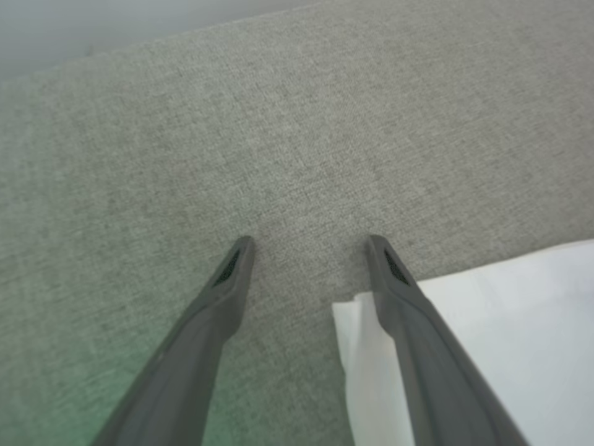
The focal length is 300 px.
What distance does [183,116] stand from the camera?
0.11 m

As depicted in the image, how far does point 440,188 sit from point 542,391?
0.246 ft

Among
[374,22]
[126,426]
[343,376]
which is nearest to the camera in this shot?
[126,426]

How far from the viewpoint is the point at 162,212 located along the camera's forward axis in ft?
0.34

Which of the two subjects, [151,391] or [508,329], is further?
[508,329]

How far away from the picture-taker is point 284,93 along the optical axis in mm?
119

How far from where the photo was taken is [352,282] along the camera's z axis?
10.1 cm

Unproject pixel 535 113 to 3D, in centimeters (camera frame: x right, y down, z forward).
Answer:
(10.6, -4.8, 12.8)

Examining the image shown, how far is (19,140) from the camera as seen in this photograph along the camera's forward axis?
0.10 metres

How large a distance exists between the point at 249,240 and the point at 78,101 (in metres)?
0.08

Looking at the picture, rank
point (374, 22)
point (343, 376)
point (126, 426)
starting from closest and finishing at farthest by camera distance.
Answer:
point (126, 426)
point (343, 376)
point (374, 22)

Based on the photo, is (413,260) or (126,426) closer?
(126,426)

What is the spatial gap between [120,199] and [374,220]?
87 millimetres

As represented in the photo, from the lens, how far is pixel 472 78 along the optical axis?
13.0cm

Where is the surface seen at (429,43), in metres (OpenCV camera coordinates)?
(0.061, -0.082, 0.134)

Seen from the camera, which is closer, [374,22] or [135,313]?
[135,313]

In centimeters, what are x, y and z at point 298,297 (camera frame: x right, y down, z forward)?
(0.1, 2.4, 9.9)

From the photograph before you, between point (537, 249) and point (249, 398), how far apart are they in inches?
4.47

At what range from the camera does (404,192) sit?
11.2cm

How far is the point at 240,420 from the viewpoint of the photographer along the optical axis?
0.290ft

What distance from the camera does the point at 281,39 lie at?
0.13 m

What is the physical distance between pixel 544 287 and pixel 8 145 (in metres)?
0.20

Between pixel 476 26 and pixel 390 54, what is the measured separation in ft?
0.17
